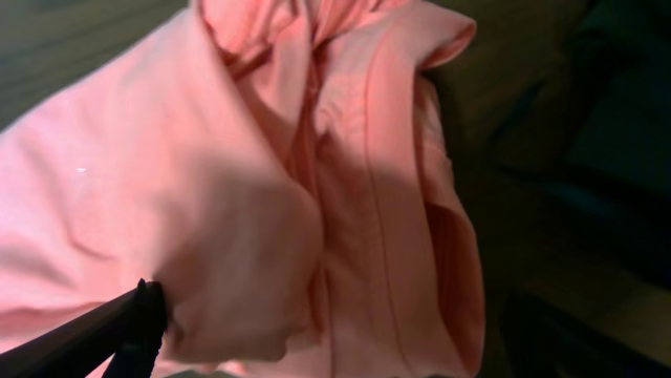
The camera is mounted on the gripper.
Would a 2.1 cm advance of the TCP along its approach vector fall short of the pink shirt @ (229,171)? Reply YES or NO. NO
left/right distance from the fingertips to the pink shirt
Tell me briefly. 2.7 cm to the left, roughly.
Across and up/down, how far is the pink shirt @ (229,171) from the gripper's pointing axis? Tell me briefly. Go 2.7 cm to the left and 3.8 cm up.
